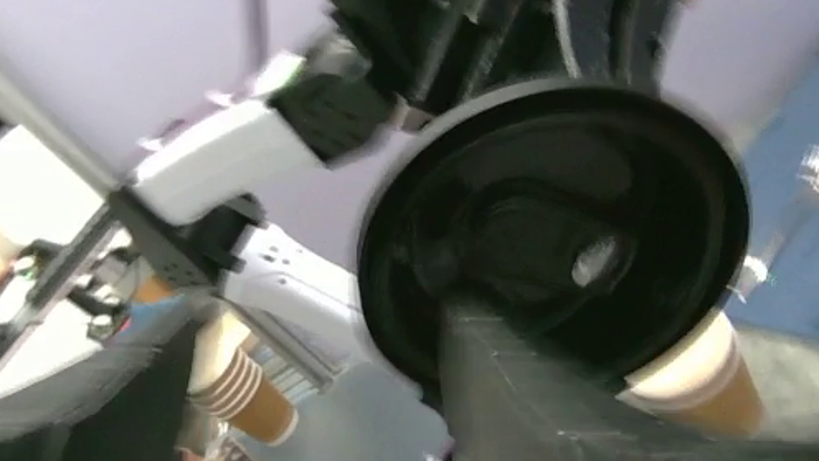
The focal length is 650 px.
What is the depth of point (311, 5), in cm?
72.3
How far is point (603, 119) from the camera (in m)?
0.13
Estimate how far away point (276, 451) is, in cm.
88.2
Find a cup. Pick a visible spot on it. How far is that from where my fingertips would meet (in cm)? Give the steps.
Where the fingertips would meet: at (326, 307), depth ≈ 14.9 cm
Cup: at (231, 387), depth ≈ 84.2 cm
Ahead = object depth - fingertip depth = 84.2 - 14.9 = 69.3 cm
Right of the fingertips ≈ -14.7 cm
Down from the fingertips ≈ 19.0 cm
Straight-line distance = sqrt(ahead^2 + right^2 + down^2) = sqrt(69.3^2 + (-14.7)^2 + 19.0^2) = 73.3 cm
